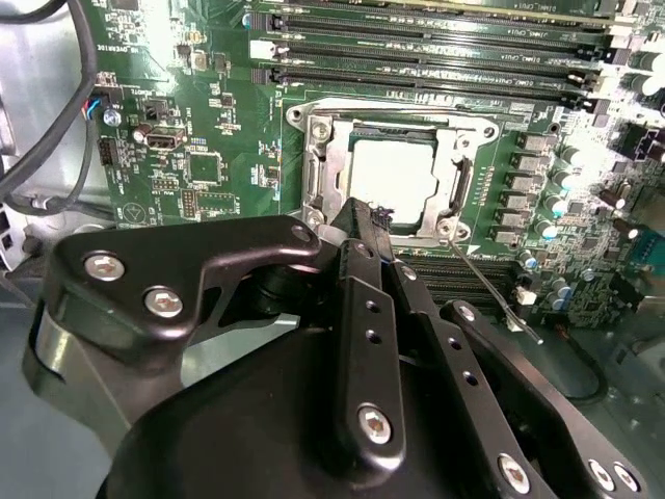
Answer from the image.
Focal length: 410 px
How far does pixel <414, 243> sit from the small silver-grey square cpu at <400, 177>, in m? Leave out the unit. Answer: 0.04
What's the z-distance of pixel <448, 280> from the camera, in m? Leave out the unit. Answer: 0.24
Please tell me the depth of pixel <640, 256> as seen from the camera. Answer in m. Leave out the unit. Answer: 0.23
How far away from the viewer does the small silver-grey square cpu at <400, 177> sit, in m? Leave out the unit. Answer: 0.20
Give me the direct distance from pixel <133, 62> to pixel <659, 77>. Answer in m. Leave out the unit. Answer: 0.24
